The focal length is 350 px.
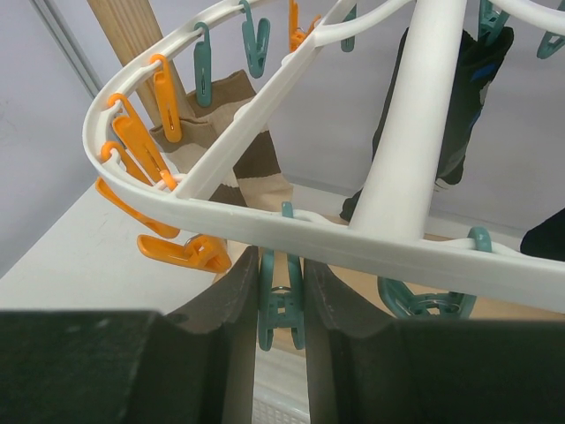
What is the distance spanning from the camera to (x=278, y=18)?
0.487 metres

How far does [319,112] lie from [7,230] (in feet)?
2.325

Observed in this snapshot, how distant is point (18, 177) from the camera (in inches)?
29.03

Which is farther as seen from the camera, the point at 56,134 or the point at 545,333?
the point at 56,134

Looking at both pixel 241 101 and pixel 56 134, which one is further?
pixel 56 134

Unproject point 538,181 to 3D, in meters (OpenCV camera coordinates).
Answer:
(0.416, -0.053, 0.568)

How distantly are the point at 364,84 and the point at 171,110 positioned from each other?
359 mm

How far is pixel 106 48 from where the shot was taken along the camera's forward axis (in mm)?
726

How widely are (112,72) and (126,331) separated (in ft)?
2.910

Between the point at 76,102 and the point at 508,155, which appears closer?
the point at 508,155

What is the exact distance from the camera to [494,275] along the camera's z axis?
0.330 feet

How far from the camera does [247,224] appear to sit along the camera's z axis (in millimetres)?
127

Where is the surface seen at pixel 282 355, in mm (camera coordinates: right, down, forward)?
(-5, 223, 549)

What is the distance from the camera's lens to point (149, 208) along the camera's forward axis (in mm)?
145

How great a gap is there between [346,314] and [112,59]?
84.2 cm

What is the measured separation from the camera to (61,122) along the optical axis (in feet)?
2.604

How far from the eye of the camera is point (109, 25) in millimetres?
246

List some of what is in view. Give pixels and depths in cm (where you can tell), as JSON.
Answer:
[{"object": "teal clothespin", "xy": [282, 305], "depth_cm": 12.9}, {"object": "hanger ring", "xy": [266, 225]}]
